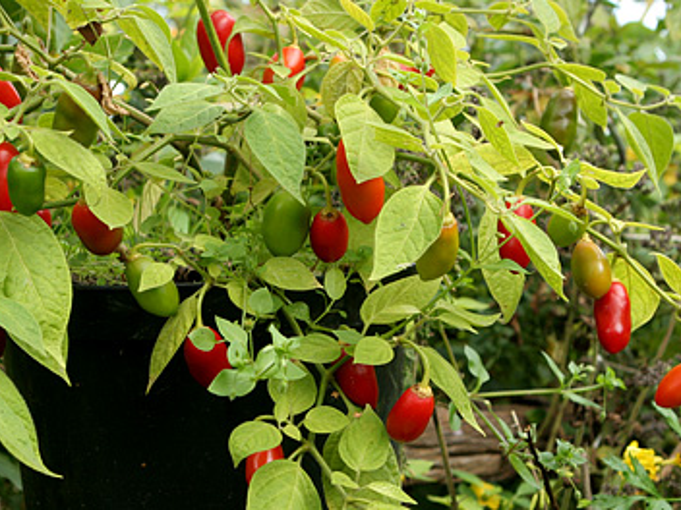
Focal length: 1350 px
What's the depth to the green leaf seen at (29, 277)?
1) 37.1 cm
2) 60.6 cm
2
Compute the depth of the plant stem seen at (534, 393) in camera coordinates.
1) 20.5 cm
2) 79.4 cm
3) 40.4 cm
2
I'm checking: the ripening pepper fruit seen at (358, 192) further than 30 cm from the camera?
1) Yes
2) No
1
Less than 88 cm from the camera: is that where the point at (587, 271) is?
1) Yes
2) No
1
